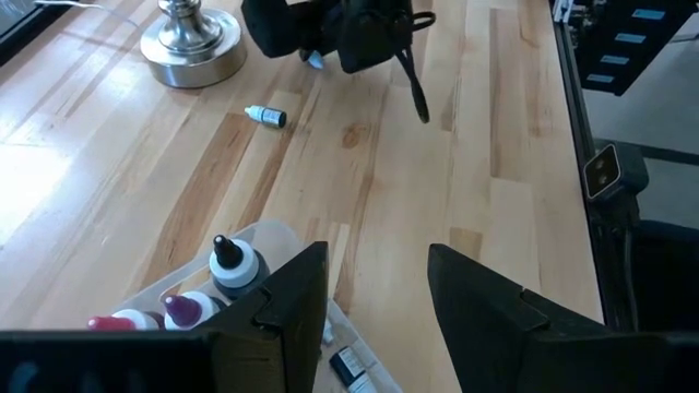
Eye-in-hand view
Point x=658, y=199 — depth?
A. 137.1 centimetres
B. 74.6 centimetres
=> A
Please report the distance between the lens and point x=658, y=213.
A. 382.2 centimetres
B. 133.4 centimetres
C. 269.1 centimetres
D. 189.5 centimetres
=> B
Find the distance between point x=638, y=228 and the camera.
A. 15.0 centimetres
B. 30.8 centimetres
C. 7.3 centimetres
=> B
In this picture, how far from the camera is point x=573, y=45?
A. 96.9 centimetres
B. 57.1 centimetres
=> B
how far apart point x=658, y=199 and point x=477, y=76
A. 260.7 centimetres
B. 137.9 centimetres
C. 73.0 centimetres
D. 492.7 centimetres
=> B
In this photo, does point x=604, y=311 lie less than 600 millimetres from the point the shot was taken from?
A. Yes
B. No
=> A
